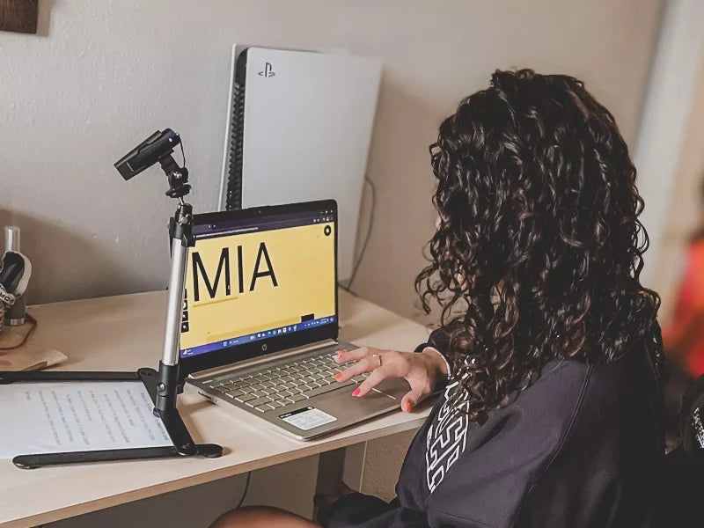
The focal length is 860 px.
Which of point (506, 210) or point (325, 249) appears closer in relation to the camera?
point (506, 210)

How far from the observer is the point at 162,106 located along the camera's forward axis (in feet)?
5.35

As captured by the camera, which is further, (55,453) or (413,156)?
(413,156)

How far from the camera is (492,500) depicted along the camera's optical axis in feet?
3.44

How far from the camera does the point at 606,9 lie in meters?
2.42

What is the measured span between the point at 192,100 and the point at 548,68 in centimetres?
110

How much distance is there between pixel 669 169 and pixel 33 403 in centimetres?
206

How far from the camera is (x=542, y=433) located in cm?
103

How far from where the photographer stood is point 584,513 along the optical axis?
1.04 m

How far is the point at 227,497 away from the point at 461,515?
3.10 feet

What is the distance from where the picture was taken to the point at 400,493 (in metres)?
1.27

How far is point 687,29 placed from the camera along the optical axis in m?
2.52

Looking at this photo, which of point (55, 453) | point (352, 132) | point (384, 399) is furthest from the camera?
point (352, 132)

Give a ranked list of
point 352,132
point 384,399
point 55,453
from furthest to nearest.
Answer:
1. point 352,132
2. point 384,399
3. point 55,453

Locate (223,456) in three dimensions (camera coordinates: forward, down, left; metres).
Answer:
(1.14, 0.25, 0.17)

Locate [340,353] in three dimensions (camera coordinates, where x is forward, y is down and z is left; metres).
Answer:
(1.42, 0.15, 0.02)

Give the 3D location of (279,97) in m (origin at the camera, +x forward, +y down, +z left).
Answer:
(1.69, -0.33, 0.14)

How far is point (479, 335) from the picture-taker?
113 cm

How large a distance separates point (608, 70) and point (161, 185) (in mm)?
1446

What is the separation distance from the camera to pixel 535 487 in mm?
1030

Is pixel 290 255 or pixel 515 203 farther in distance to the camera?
pixel 290 255

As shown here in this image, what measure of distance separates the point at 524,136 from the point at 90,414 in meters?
0.68

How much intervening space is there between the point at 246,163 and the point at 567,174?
31.5 inches
